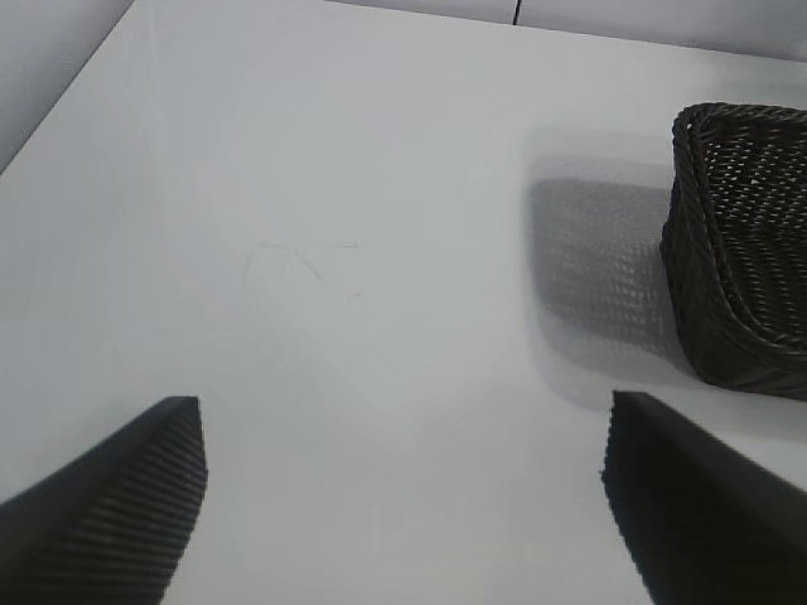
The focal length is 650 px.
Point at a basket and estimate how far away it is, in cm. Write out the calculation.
Location: (744, 241)
Edge pixels: (733, 105), (733, 390)
Size in the image = 390 - 105 = 285 px
Real size ≈ 19.5 cm
Distance = focal length × real size / size in the image = 650 × 19.5 / 285 = 44.5 cm
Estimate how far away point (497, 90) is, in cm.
57.6
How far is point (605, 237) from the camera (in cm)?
48.3
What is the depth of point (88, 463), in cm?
9.1
